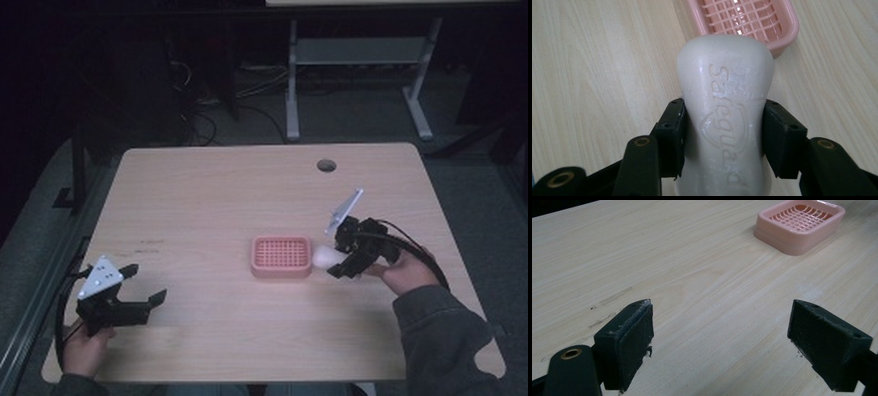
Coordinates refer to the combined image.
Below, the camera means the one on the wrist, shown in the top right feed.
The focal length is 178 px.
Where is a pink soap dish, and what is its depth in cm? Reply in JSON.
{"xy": [752, 19], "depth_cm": 17.2}
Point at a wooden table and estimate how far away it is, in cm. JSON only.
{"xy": [593, 61], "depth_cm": 18.3}
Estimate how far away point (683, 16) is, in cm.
18.7
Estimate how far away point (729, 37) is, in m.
0.08
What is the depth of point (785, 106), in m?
0.18
